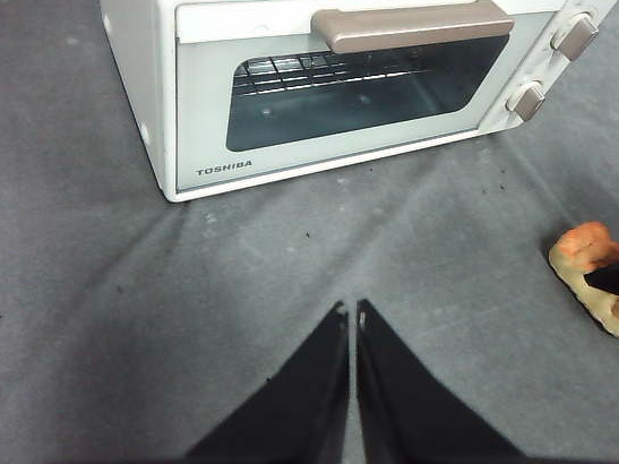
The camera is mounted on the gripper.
How far in the gripper's pointing direction does the handle lie beyond the fingertips?
1) 0.648 m
2) 0.437 m
3) 0.294 m
4) 0.198 m

4

How far laterally do the gripper fingers have to travel to be aligned with the handle?
1) left 0.031 m
2) right 0.031 m

2

wrist camera vertical offset from the gripper axis to the handle
1) up 0.057 m
2) down 0.057 m

1

